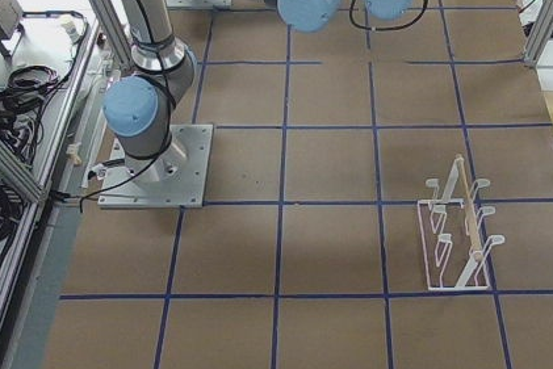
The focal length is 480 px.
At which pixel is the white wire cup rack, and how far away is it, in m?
(456, 246), 1.107 m
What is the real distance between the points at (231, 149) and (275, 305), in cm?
44.8
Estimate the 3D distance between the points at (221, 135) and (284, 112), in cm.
18.3
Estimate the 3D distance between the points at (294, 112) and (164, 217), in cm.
44.6
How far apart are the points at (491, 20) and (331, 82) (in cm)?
56.3
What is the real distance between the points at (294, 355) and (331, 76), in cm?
80.1
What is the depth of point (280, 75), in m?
1.395
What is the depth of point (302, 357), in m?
0.998
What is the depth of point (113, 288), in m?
1.071
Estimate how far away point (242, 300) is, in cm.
105.6
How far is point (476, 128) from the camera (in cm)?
129.4
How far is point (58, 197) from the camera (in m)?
2.143
